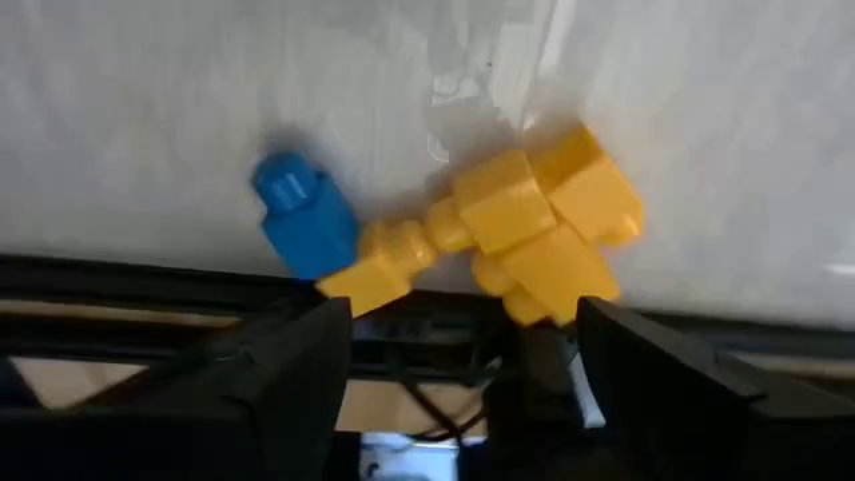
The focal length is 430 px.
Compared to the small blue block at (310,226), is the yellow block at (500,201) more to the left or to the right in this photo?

Right

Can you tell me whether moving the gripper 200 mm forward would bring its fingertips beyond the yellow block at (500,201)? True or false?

True

